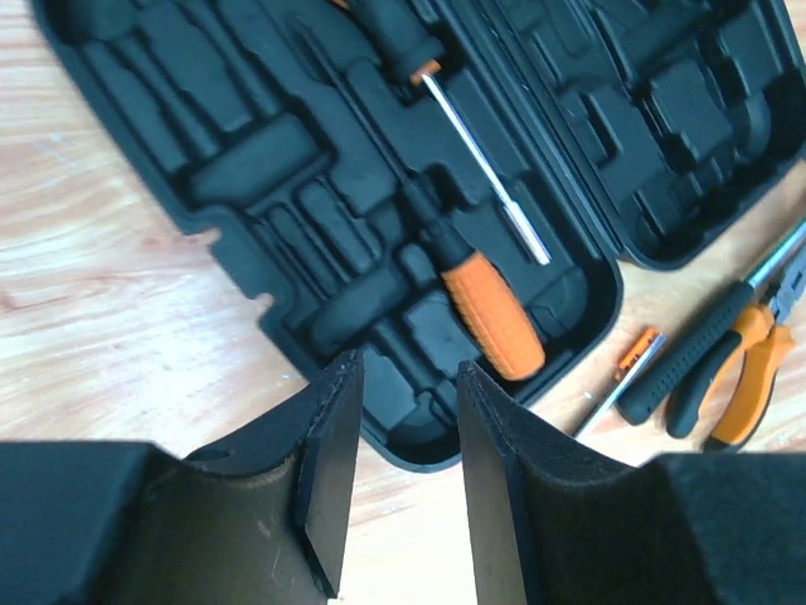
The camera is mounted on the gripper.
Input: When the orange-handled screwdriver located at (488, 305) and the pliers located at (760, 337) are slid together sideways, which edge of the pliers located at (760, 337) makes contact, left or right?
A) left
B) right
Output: A
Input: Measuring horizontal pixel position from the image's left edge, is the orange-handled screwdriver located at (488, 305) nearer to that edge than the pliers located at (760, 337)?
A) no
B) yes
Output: B
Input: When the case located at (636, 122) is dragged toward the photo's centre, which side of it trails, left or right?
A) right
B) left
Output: A
